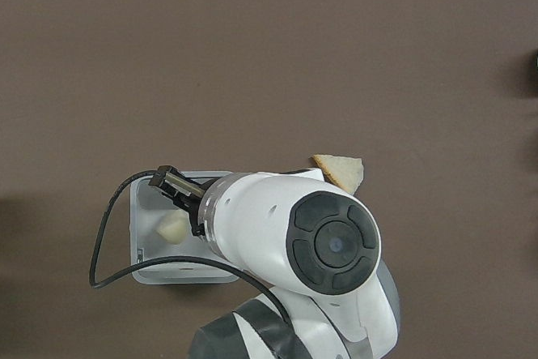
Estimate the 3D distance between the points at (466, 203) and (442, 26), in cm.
28.5
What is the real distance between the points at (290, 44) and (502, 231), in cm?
43.7
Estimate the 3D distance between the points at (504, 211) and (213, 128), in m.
0.465
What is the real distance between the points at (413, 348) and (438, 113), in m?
0.367
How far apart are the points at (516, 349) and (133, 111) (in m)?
0.688
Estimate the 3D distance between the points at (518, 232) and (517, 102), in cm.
20.5
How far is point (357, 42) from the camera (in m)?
0.886
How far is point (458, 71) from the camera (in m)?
0.880
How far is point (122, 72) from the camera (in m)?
0.882
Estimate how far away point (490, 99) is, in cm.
87.5
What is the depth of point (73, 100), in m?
0.879
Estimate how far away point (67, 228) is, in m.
0.852
